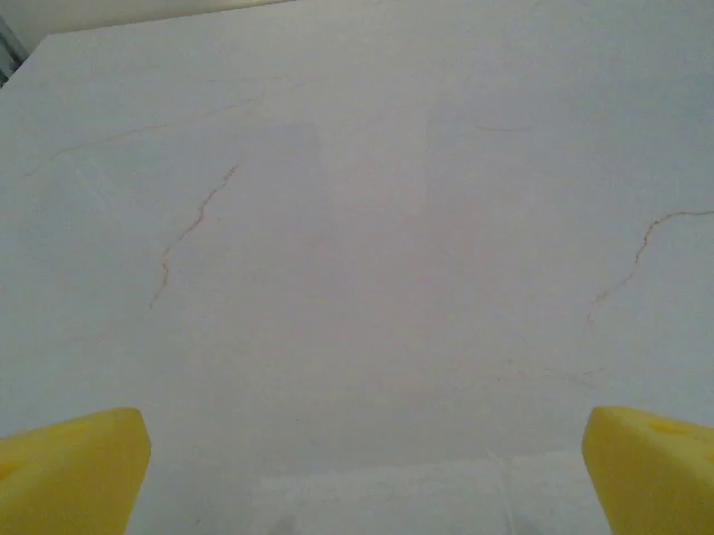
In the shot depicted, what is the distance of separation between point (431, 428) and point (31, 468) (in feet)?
0.367

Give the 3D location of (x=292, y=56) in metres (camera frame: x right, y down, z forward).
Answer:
(-0.047, -0.152, 0.315)

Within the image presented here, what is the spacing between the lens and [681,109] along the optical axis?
0.760 ft

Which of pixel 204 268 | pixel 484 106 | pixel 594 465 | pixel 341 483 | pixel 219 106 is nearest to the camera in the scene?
pixel 594 465

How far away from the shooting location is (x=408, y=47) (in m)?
0.305

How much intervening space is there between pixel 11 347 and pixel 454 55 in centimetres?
29.6

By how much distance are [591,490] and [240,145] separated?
0.763 ft

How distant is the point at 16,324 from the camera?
7.57 inches

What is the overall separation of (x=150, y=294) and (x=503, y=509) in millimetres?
163

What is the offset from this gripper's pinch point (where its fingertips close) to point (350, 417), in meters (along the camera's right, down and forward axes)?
(-0.004, 0.017, 0.058)

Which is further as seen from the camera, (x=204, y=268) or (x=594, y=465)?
(x=204, y=268)

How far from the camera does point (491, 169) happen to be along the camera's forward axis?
22.0 cm

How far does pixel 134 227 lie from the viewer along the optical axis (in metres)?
0.223

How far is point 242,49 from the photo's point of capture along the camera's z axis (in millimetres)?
330

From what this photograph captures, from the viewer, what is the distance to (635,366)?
0.151 m

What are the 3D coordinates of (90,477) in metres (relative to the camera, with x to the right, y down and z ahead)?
(-0.046, 0.036, 0.075)

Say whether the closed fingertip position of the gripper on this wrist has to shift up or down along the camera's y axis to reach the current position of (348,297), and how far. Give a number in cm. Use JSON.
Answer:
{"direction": "up", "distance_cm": 2.2}

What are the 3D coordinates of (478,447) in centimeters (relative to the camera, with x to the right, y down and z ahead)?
(3.9, 5.8, 14.1)

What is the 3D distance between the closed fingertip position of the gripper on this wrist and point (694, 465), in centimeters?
5.7

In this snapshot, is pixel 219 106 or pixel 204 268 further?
pixel 219 106

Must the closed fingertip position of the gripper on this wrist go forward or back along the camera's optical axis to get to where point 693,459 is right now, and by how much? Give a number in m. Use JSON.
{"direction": "back", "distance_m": 0.026}

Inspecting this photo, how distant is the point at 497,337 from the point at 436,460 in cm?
5.1

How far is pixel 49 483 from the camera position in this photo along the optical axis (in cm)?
6.5

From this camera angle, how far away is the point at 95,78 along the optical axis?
32.8cm

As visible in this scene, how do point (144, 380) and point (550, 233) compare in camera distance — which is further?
point (550, 233)

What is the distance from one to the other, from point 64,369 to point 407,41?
0.286m

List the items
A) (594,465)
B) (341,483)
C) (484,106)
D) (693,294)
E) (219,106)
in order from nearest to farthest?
(594,465) → (341,483) → (693,294) → (484,106) → (219,106)
